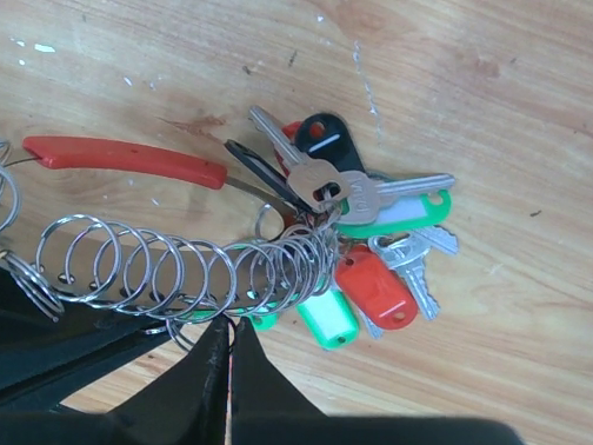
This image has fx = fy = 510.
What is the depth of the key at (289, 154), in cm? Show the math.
Actual span: about 5.0 cm
Edges: (250, 116), (335, 200)
Span in the image = sqrt((335 - 250)^2 + (200 - 116)^2) = 120 px
Depth = focal length * actual span / span in the image = 510 * 5.0 / 120 = 21.2 cm
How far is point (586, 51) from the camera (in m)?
0.175
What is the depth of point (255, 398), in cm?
8.4
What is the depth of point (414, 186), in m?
0.200
